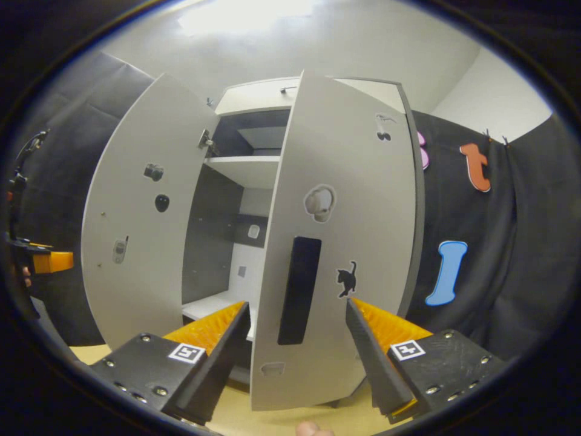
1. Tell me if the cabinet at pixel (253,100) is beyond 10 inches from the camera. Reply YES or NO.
YES
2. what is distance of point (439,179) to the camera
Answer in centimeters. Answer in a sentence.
Looking through the camera, point (439,179) is about 60.6 centimeters away.
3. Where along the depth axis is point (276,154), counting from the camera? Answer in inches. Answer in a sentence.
The range from the camera to point (276,154) is 27.2 inches.
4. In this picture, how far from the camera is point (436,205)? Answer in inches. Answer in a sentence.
Point (436,205) appears at a camera distance of 23.8 inches.
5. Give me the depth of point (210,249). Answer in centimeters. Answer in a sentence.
The camera is separated from point (210,249) by 52.8 centimeters.
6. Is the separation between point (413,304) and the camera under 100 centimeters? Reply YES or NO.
YES
